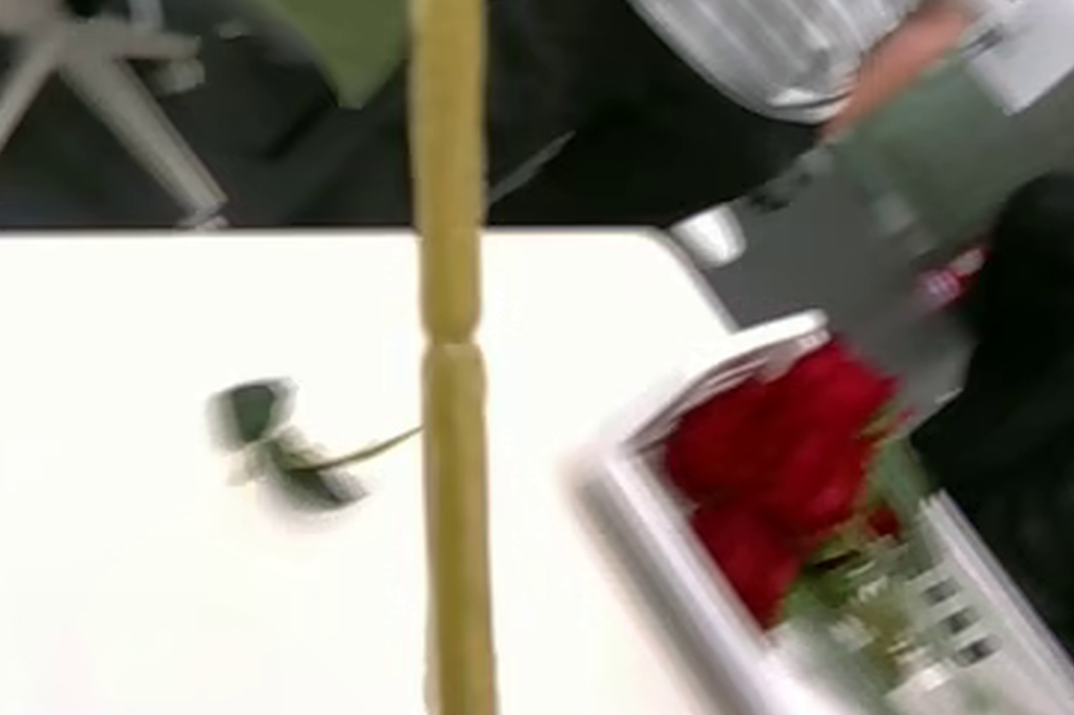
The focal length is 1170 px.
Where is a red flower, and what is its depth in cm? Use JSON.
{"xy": [749, 556], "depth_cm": 73.0}
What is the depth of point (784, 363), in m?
0.873
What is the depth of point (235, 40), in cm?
236.5
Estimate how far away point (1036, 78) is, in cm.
332.3
